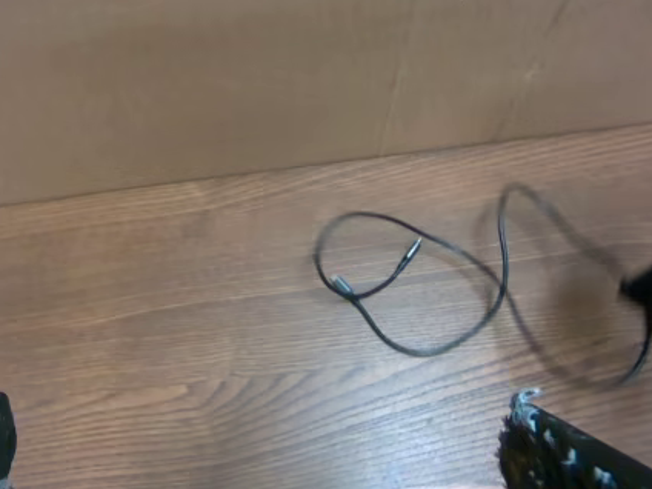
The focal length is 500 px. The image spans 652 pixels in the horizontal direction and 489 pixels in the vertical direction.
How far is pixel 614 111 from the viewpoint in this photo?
64.6cm

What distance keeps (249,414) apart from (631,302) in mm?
371

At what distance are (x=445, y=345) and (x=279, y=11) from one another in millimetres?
369

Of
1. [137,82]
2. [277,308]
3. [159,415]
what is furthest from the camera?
[277,308]

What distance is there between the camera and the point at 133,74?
0.465 meters

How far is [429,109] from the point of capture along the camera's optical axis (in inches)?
23.13

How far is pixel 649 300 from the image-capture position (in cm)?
44.8

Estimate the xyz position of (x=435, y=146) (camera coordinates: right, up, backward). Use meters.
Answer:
(0.136, 0.123, -0.650)

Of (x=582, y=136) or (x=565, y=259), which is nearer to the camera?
(x=565, y=259)

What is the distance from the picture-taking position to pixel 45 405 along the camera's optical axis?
503 millimetres

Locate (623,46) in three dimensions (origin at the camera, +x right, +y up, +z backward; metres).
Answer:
(0.301, 0.202, -0.548)

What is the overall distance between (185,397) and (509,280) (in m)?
0.377

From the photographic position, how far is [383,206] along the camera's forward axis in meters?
0.619

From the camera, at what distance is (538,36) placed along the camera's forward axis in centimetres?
51.4

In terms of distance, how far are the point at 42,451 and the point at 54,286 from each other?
7.28 inches

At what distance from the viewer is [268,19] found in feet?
1.437

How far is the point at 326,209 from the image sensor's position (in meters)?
0.615

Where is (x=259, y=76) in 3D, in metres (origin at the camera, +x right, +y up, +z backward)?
(-0.068, 0.168, -0.496)

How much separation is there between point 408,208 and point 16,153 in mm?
462

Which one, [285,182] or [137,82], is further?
[285,182]

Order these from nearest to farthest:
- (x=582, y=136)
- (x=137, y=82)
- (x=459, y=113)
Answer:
1. (x=137, y=82)
2. (x=459, y=113)
3. (x=582, y=136)

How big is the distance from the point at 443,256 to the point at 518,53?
0.224 m

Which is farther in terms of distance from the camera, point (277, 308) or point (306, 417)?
point (277, 308)
